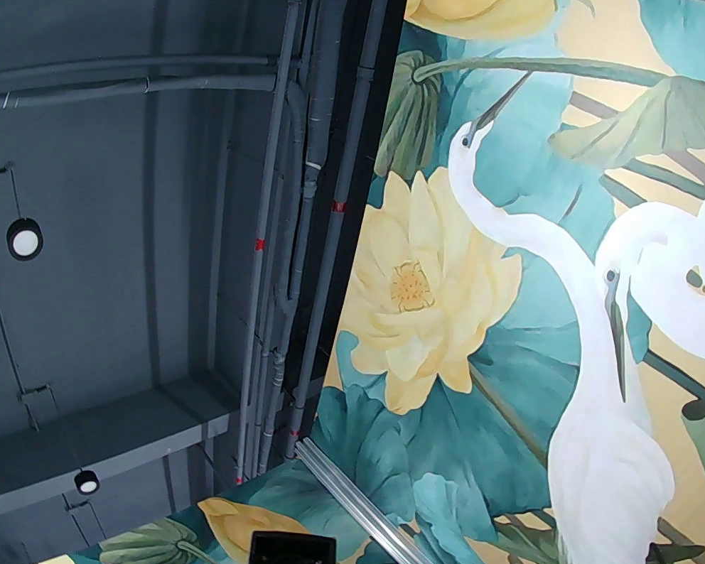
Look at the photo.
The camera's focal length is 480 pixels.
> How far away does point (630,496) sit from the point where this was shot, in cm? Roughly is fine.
46 cm
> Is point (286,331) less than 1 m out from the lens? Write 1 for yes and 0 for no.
0
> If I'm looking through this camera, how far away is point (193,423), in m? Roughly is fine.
3.16 m
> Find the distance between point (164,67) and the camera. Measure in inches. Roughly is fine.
84 in
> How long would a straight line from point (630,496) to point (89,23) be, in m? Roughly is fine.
2.59 m
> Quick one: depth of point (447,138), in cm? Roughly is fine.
59 cm
